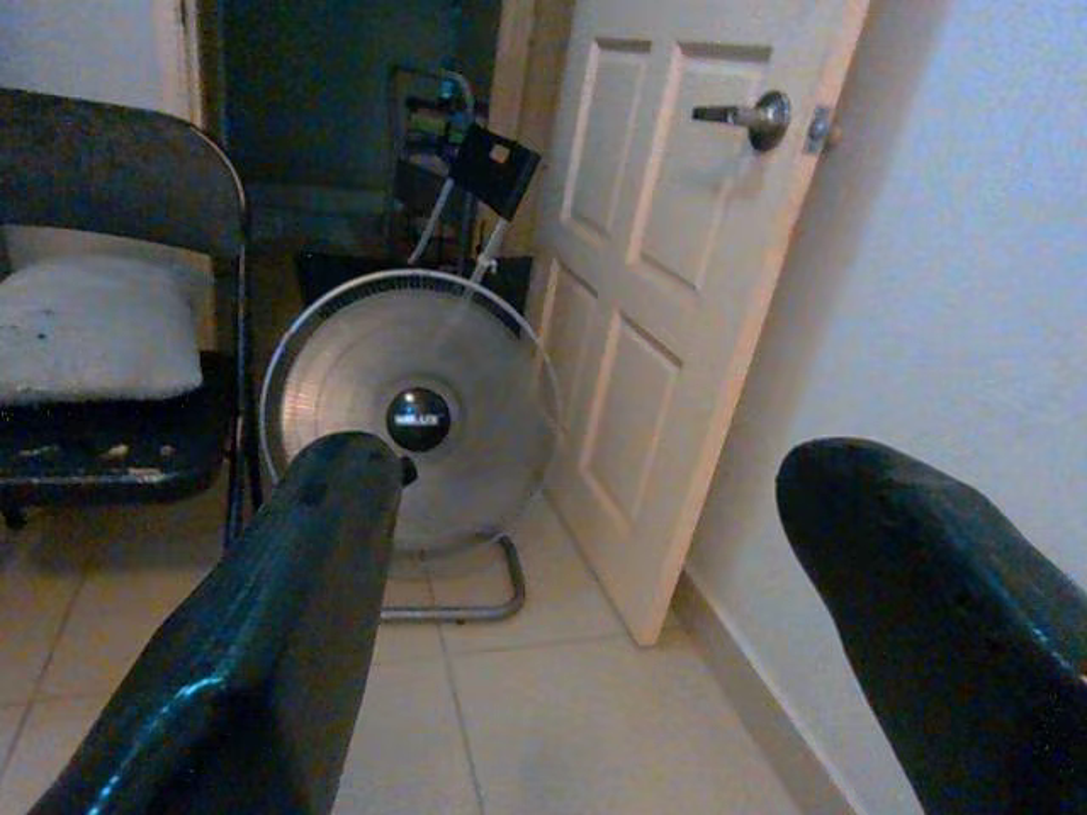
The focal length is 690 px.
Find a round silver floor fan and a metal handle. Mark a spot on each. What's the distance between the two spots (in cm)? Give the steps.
Round silver floor fan: at (408, 418), depth ~ 96.1 cm
Metal handle: at (748, 114), depth ~ 79.1 cm
Offset across the image ~ 55.2 cm
Depth offset = 96.1 - 79.1 = 17.0 cm
Total distance = sqrt(offset across the image**2 + depth offset**2) = sqrt(55.2**2 + 17.0**2) = 57.8 cm
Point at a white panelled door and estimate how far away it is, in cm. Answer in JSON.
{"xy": [680, 255], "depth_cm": 96.6}
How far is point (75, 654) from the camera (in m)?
0.930
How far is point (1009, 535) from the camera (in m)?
0.071
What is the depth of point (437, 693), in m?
0.963
